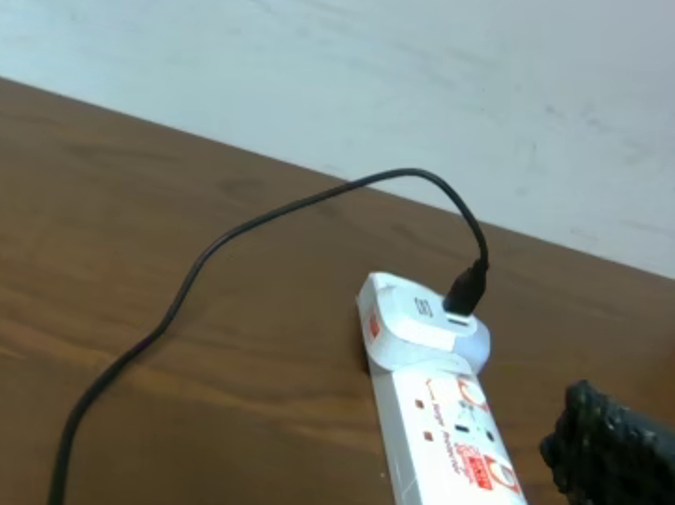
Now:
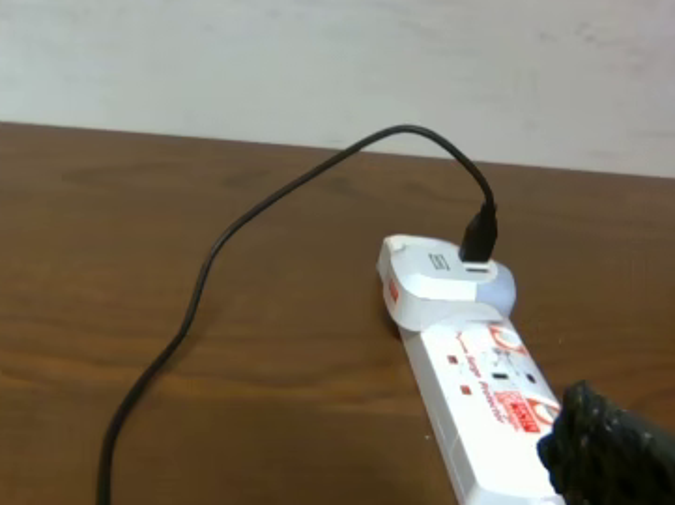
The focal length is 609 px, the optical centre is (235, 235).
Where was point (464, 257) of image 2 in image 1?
[448, 307]
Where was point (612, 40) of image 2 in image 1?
[613, 128]
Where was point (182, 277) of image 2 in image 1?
[167, 272]
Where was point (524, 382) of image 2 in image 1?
[483, 438]
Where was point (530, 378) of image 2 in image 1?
[489, 436]
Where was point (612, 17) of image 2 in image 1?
[617, 107]
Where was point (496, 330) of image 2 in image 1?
[464, 383]
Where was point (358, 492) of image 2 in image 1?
out of view
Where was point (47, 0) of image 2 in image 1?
out of view
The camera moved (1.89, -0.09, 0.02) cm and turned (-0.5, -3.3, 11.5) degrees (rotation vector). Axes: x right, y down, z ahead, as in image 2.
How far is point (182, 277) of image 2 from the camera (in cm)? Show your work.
Match in image 1: (167, 272)
Lens distortion: small
Without the rotation = (167, 272) rotated by (0.5, 3.3, -11.5) degrees = (210, 276)
Disparity in x = 210 - 182 = 28 px
Pixels from centre = 210 - 235 = -25 px
Depth = (focal length * move right - pixels from centre * move ahead) / disparity = (609 * 1.89 - (-25) * 0.02) / 28 = (1151.01 - (-0.5)) / 28 = 1151.51 / 28 = 41.1 cm
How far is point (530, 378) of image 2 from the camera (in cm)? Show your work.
Match in image 1: (489, 436)
Lens distortion: small
Without the rotation = (489, 436) rotated by (0.5, 3.3, -11.5) degrees = (566, 376)
Disparity in x = 566 - 530 = 36 px
Pixels from centre = 566 - 235 = 331 px
Depth = (focal length * move right - pixels from centre * move ahead) / disparity = (609 * 1.89 - 331 * 0.02) / 36 = (1151.01 - 6.62) / 36 = 1144.39 / 36 = 31.8 cm
